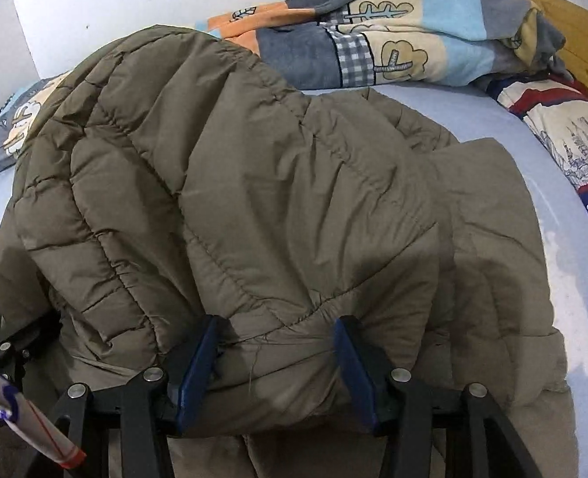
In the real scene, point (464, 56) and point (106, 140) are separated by 52.0 cm, point to point.
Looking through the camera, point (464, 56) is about 32.0 cm away.
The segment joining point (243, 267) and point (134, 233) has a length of 4.6 cm.
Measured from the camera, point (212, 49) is 12.1 cm away.
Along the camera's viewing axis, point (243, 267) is 10.6 cm out.
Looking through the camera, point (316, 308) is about 10.9 cm away.
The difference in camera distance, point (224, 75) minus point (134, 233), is 2.3 cm.
